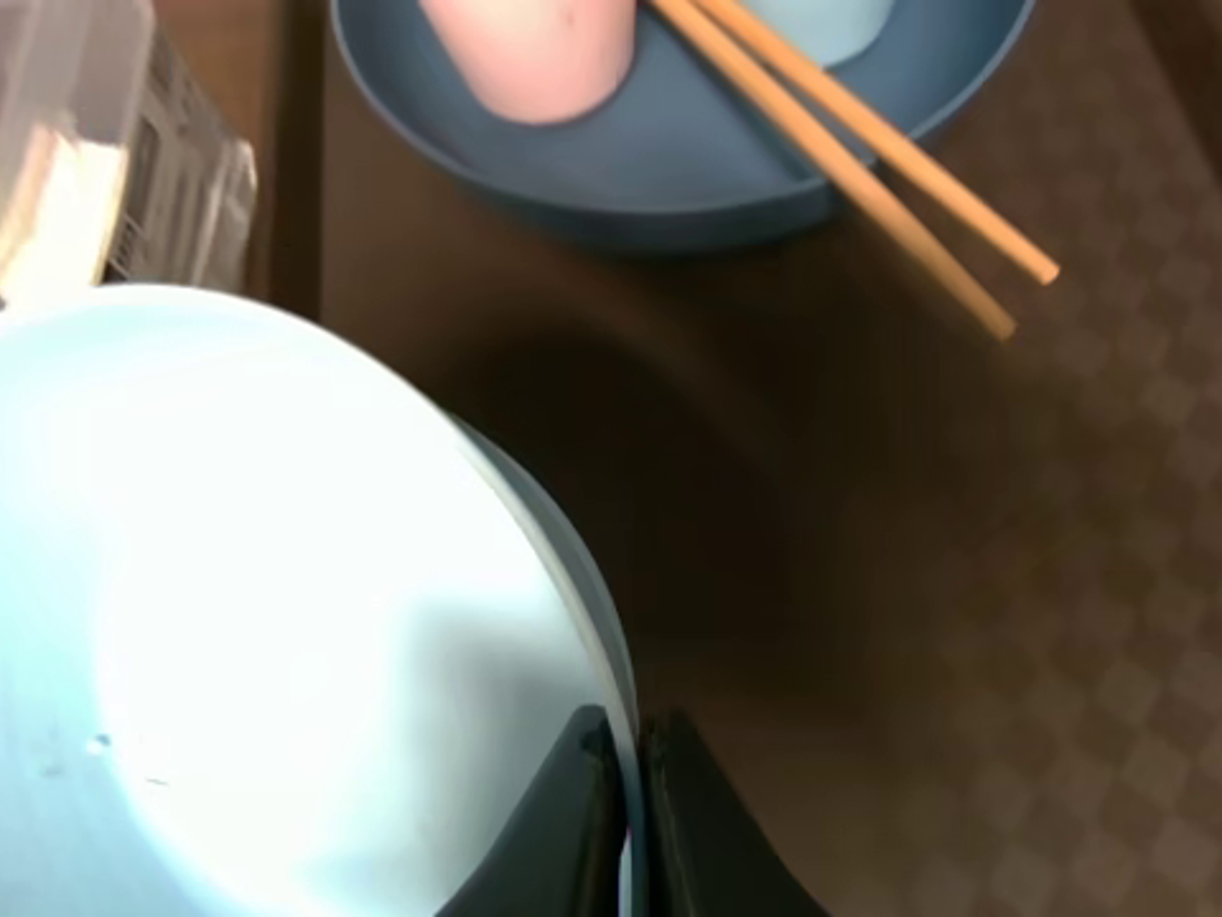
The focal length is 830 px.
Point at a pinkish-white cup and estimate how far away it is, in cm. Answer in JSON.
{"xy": [540, 52], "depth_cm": 23.6}
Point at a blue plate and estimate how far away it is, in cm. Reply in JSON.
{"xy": [670, 177], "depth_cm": 25.8}
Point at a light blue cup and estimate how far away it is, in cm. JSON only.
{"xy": [212, 632], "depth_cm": 13.4}
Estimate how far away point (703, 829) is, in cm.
6.8
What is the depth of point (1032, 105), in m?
0.258
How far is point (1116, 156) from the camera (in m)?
0.248
